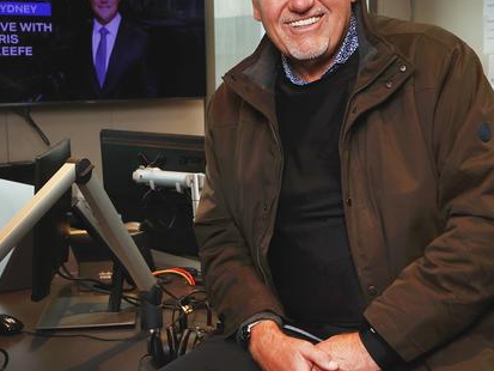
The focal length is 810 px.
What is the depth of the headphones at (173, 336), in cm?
165.7
